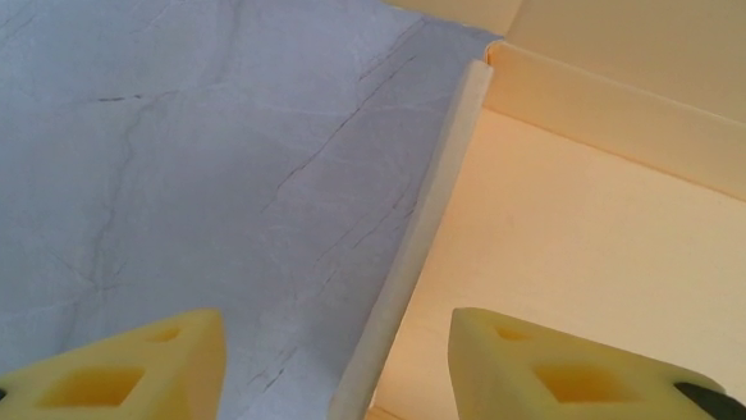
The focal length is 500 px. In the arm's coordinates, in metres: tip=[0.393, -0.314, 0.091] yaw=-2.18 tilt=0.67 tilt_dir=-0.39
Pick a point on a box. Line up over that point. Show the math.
Box: pixel (582, 210)
Spot straight below the gripper: (371, 297)
Error right in the picture ≈ 0.065 m
Error up in the picture ≈ 0.026 m
Picture right, in the arm's axes = (cos(yaw), sin(yaw)) = (cos(-2.18), sin(-2.18)) = (-0.572, -0.820)
Picture up, in the arm's axes = (-sin(yaw), cos(yaw)) = (0.820, -0.572)
Move = error right × picture right + error up × picture up = 0.065 × (-0.572, -0.820) + 0.026 × (0.820, -0.572) = (-0.016, -0.068) m
New position = tip + move = (0.393, -0.314) + (-0.016, -0.068) = (0.377, -0.382) m
Length of the move = √((-0.016)² + (-0.068)²) = 0.070 m
Lined up already (within 0.02 m)? 0.070 ≥ 0.02, so no
